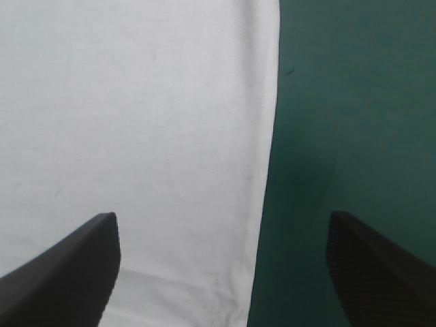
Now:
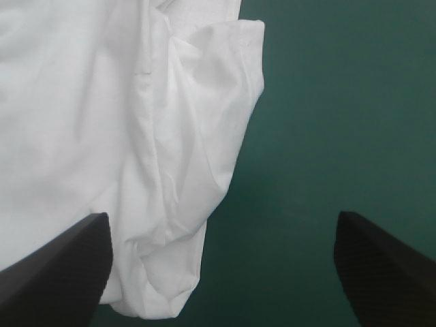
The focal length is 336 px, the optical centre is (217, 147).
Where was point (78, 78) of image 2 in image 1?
out of view
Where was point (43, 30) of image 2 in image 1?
out of view
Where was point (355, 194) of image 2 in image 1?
out of view
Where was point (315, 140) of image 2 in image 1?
out of view
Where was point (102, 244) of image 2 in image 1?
on the gripper
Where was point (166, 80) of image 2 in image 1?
out of view
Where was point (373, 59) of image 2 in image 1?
out of view
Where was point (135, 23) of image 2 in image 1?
out of view
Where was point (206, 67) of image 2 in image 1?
out of view
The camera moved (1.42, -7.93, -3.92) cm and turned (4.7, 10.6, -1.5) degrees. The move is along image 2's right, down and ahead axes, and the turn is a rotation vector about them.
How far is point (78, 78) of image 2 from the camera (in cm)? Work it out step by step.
Same point in image 1: out of view, so can't triangulate
Depth ≈ 26.8 cm
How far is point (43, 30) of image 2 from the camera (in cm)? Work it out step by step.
Same point in image 1: out of view, so can't triangulate
Depth ≈ 26.6 cm
